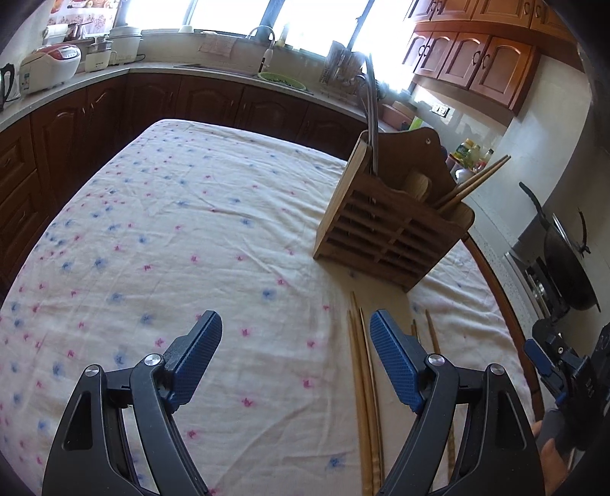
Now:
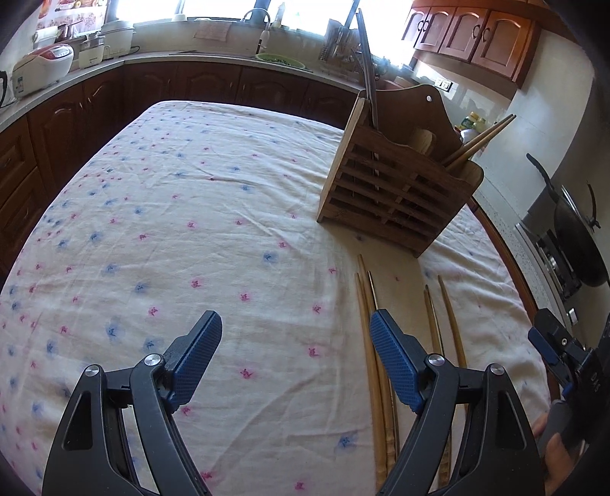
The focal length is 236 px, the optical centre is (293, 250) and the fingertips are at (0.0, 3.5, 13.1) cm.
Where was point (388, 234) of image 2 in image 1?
[380, 271]
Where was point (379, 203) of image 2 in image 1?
[373, 243]
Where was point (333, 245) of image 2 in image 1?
[327, 282]
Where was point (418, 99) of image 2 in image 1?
[417, 142]
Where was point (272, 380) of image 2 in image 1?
[270, 408]
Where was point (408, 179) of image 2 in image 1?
[402, 223]
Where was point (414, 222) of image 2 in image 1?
[405, 261]
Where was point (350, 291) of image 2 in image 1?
[342, 327]
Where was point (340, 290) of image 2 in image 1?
[333, 326]
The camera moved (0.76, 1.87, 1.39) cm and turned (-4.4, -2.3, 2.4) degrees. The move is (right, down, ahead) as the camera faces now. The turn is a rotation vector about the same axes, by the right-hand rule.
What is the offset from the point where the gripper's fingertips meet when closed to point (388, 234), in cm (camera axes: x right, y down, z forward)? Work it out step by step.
Match in image 1: (380, 271)
Lens distortion: too large to triangulate
Depth ≈ 25.5 cm
Right of the camera ≈ 10.9 cm
Down from the camera ≈ -1.8 cm
Offset = (right, down, depth) − fingertips = (10.9, -1.8, 25.5) − (0.0, 3.5, 13.1) = (10.9, -5.3, 12.4) cm
Would the fingertips close on that exact spot? no
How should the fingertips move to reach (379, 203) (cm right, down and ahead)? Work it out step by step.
Match in image 1: (373, 243)
Lens distortion: too large to triangulate
Depth ≈ 23.1 cm
Right of the camera ≈ 8.9 cm
Down from the camera ≈ -4.9 cm
Offset = (right, down, depth) − fingertips = (8.9, -4.9, 23.1) − (0.0, 3.5, 13.1) = (8.9, -8.4, 10.0) cm
Would the fingertips close on that exact spot? no
